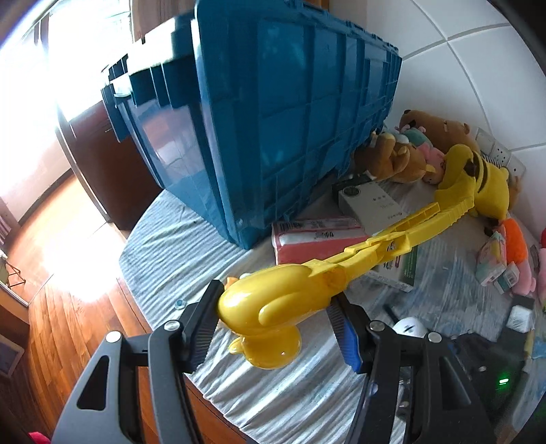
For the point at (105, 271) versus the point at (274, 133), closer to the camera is the point at (274, 133).
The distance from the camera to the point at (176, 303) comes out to 0.259 meters.
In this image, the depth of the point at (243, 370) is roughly 0.206 meters.
